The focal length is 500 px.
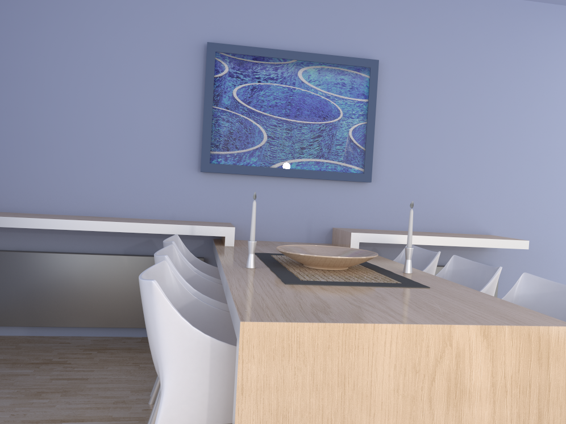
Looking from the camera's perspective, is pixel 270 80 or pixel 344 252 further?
pixel 270 80

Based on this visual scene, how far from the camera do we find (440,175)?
3.90 meters

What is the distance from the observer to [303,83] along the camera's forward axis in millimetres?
3622

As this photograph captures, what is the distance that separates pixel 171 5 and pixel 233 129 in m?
0.96

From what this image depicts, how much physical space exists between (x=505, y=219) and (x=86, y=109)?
10.7 ft

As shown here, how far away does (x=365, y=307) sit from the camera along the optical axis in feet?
5.22

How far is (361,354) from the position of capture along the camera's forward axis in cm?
138

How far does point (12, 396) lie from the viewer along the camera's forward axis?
96.9 inches

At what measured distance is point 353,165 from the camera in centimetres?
371

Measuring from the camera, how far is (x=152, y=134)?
11.6 ft

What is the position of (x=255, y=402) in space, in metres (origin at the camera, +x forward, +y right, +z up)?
(1.34, -0.07, -0.51)

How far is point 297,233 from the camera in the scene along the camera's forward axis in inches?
147

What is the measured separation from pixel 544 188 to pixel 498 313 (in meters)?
2.85

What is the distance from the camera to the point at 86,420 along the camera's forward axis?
2252mm

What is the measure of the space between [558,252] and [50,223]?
12.5ft

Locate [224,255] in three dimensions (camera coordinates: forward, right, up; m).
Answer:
(2.72, -0.32, -0.23)

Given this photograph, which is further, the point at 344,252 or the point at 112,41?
the point at 112,41

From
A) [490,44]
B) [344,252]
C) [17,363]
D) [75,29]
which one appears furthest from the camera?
[490,44]

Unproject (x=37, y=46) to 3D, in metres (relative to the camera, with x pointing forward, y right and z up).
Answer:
(3.38, -1.65, 1.12)

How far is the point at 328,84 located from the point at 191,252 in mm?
1565

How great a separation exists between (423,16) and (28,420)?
3.63 m

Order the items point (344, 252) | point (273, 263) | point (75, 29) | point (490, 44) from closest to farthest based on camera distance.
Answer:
point (273, 263), point (344, 252), point (75, 29), point (490, 44)

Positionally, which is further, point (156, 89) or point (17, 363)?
point (156, 89)
